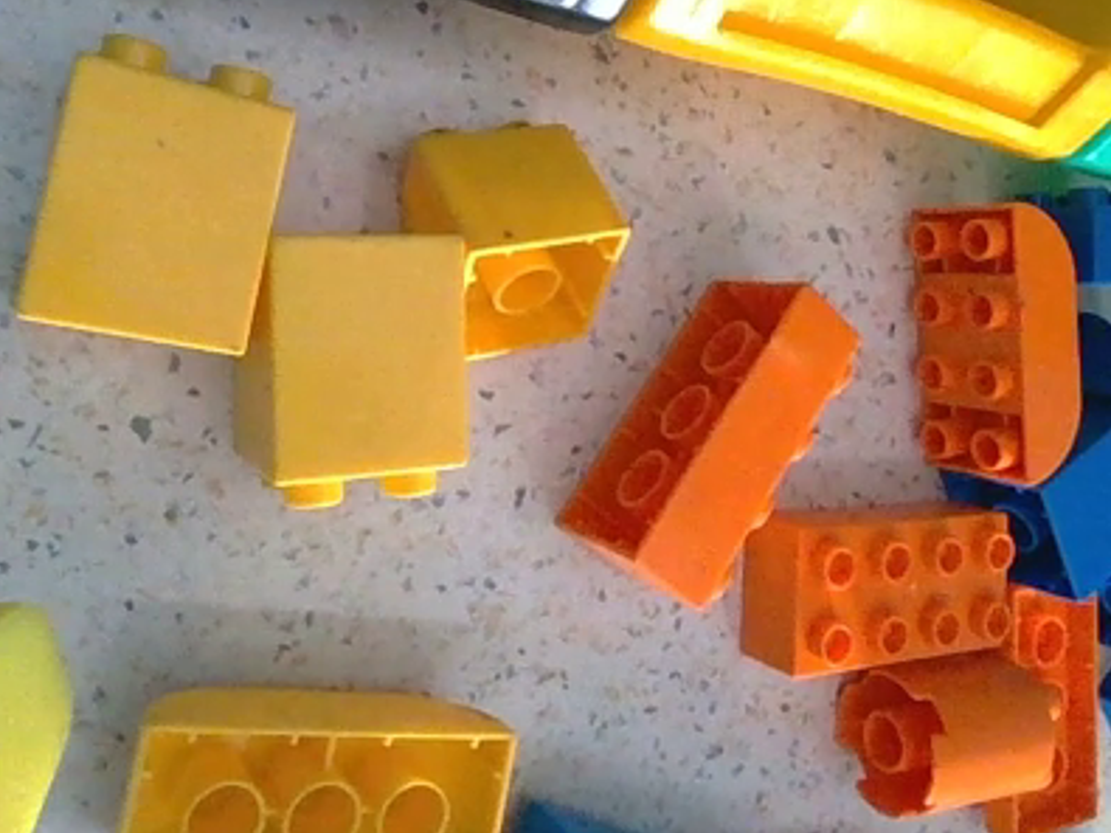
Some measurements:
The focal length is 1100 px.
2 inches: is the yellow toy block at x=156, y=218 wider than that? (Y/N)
N
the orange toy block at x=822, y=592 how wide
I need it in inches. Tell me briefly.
roughly 1.3 inches
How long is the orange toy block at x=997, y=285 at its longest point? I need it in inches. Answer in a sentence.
That's around 2.4 inches.
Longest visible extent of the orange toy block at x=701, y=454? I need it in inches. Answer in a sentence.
My estimate is 2.5 inches.
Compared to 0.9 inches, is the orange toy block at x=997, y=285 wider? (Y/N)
Y
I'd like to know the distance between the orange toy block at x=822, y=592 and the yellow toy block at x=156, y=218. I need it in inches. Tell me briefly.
About 6.1 inches.
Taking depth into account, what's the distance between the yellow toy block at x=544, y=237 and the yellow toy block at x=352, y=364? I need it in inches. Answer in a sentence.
My estimate is 1.5 inches.
